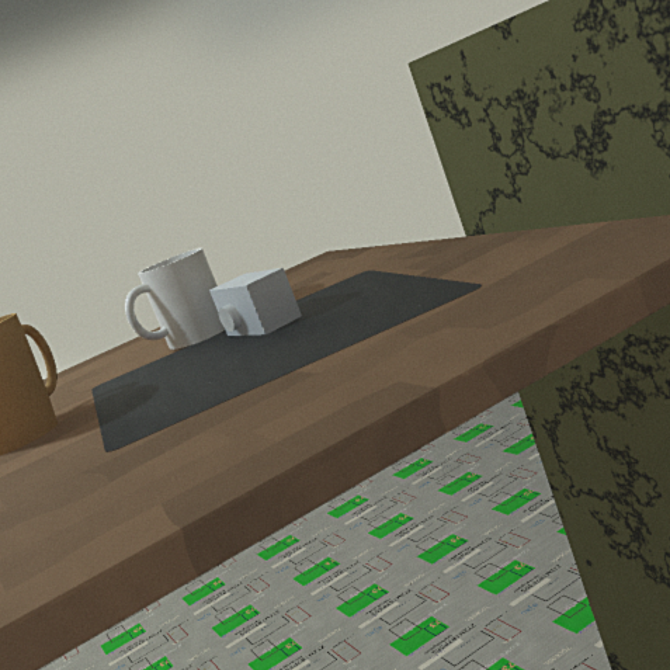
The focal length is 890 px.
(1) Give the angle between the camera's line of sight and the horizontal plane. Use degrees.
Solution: approximately 13°
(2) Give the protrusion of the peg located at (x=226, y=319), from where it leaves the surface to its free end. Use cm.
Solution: approximately 1.0 centimetres
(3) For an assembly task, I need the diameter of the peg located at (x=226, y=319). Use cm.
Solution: approximately 2.7 centimetres
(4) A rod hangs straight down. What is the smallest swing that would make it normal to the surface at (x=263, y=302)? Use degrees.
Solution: approximately 90°
